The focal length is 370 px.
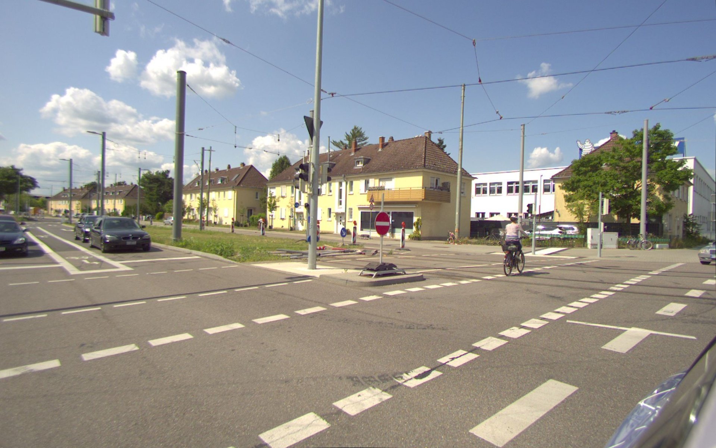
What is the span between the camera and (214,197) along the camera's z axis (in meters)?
66.7

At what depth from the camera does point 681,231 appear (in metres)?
34.1

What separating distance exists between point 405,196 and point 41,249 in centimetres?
2657

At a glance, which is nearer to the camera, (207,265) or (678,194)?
(207,265)

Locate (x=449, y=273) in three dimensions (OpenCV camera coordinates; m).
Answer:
(2.87, 1.54, 11.07)

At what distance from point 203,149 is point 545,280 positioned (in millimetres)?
37325

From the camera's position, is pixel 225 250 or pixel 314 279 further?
pixel 225 250

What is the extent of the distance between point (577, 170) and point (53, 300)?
112ft

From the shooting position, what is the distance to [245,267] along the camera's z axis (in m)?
11.4

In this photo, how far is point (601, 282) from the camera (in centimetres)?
985

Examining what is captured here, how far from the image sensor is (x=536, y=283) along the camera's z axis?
31.3 feet

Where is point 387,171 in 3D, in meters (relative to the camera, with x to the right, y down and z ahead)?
(3.40, -4.51, 36.36)

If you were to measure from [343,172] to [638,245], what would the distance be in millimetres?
27169

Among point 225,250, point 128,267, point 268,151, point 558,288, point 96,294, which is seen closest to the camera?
point 96,294

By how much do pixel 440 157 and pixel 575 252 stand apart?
17.7 metres

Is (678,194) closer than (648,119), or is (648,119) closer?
(648,119)

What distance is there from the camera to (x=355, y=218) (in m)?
39.9

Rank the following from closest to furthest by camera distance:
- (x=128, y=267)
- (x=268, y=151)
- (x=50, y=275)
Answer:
(x=50, y=275) → (x=128, y=267) → (x=268, y=151)

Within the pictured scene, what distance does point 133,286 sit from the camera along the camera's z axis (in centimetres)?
827

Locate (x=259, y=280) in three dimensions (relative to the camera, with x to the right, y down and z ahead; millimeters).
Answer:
(-2240, 1411, 8879)

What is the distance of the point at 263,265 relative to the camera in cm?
1186

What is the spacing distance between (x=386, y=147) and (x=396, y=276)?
33494mm

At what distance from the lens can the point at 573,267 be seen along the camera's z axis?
13561mm
